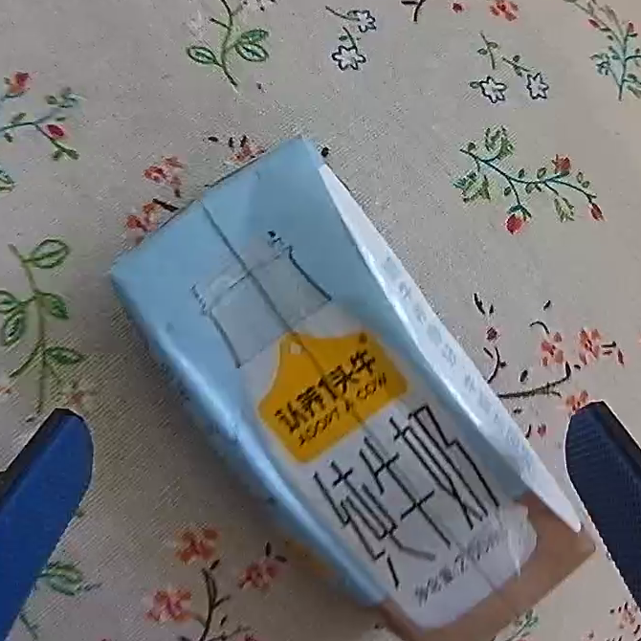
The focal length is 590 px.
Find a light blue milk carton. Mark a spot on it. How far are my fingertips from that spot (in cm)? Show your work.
Where the fingertips would meet: pixel (334, 414), depth ~ 12.9 cm
Light blue milk carton: pixel (305, 350), depth ~ 11.5 cm
Ahead = object depth - fingertip depth = 11.5 - 12.9 = -1.4 cm
Right of the fingertips ~ -0.6 cm
Down from the fingertips ~ -1.7 cm
Distance = sqrt(ahead**2 + right**2 + down**2) = sqrt((-1.4)**2 + (-0.6)**2 + (-1.7)**2) = 2.3 cm
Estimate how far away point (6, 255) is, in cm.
13.1
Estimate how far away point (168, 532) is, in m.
0.13
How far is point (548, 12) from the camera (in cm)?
19.1
